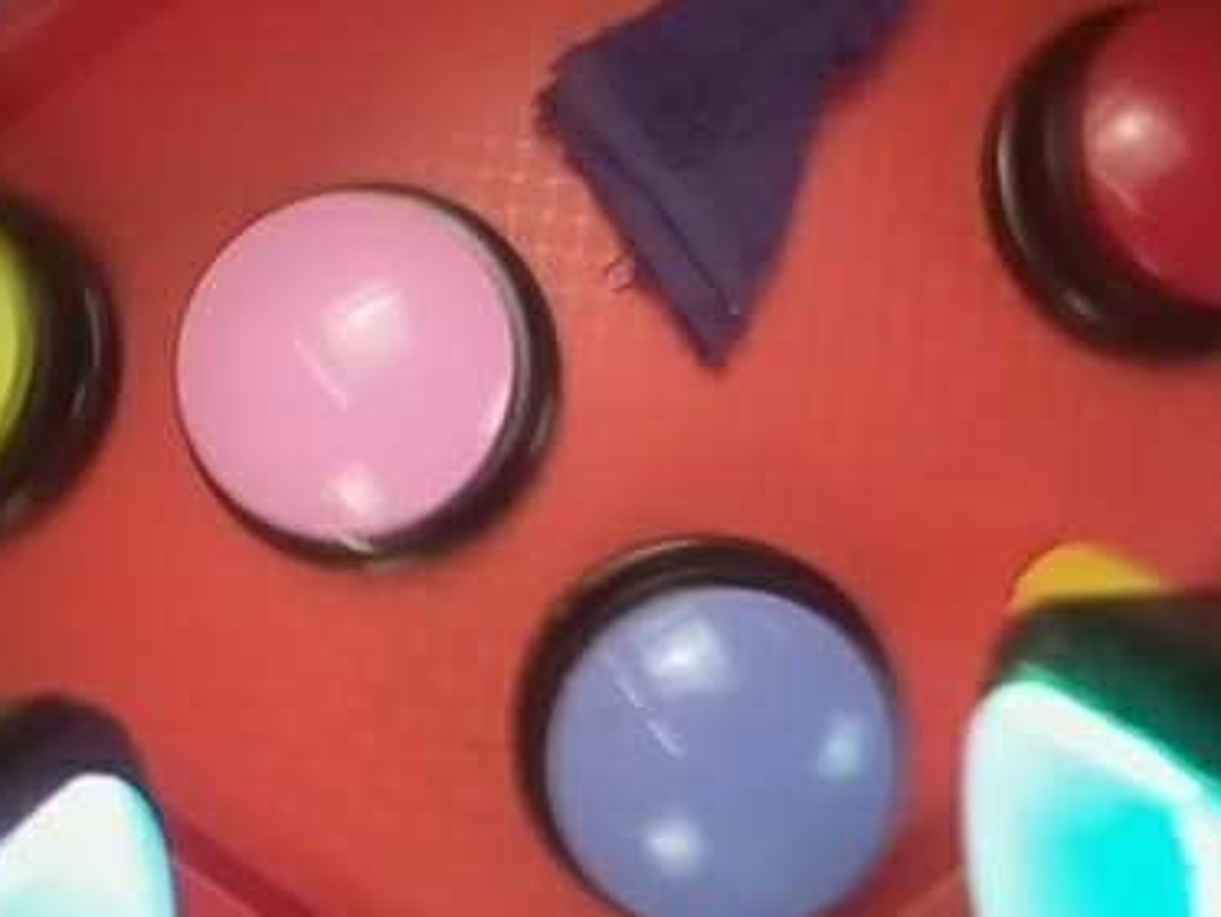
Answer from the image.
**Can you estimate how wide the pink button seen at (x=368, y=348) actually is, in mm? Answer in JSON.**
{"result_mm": 82}

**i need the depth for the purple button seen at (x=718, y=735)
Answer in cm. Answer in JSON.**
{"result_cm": 22.0}

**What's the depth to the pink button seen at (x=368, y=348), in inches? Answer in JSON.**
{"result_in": 9.1}

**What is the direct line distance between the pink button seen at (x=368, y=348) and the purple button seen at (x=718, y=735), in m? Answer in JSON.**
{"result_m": 0.109}

